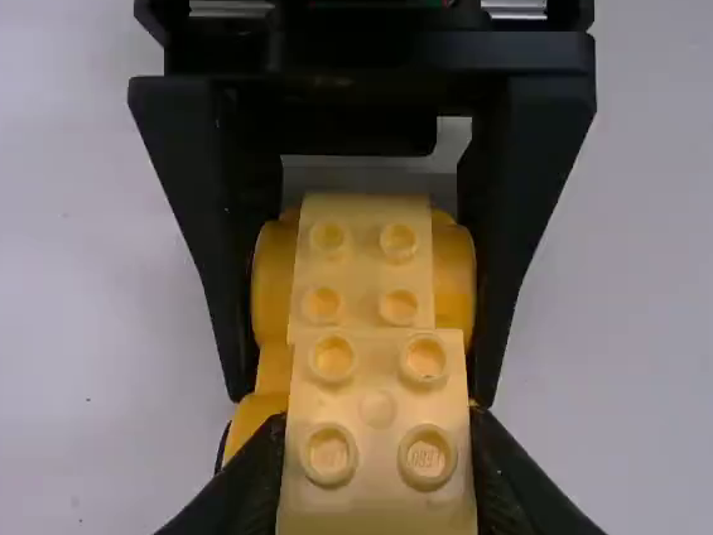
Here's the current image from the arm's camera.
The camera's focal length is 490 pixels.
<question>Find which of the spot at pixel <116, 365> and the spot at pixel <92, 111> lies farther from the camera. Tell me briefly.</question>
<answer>the spot at pixel <92, 111></answer>
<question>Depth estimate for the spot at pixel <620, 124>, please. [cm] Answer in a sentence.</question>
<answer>It's about 18.6 cm away.</answer>
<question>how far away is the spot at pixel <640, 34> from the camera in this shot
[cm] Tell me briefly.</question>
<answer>Roughly 21.1 cm.</answer>
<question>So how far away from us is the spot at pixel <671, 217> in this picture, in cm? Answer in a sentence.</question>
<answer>It's about 16.5 cm away.</answer>
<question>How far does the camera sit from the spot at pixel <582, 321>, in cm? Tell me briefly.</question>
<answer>14.8 cm or so.</answer>
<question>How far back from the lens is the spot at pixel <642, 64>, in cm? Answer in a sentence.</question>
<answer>The depth is 20.2 cm.</answer>
